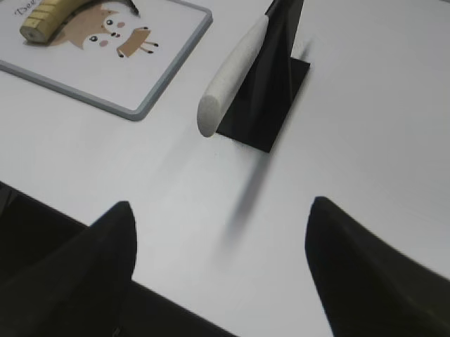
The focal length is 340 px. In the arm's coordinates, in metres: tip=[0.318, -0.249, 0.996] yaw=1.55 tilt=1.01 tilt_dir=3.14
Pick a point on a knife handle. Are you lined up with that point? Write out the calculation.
Knife handle: pixel (232, 74)
Where the gripper would land if lowered vertically: (226, 324)
Gap right in the image ≈ 0.008 m
Gap up in the image ≈ 0.154 m
Image right, in the arm's axes = (cos(yaw), sin(yaw)) = (cos(1.55), sin(1.55)) = (0.021, 1.000)
Image up, in the arm's axes = (-sin(yaw), cos(yaw)) = (-1.000, 0.021)
Move = gap right · image right + gap up · image up = 0.008 · (0.021, 1.000) + 0.154 · (-1.000, 0.021) = (-0.154, 0.011) m
Goal = tip + move = (0.318, -0.249) + (-0.154, 0.011) = (0.164, -0.238) m
Distance to move = √((-0.154)² + 0.011²) = 0.154 m
Lined up (within 0.02 m)? 0.154 ≥ 0.02, so no
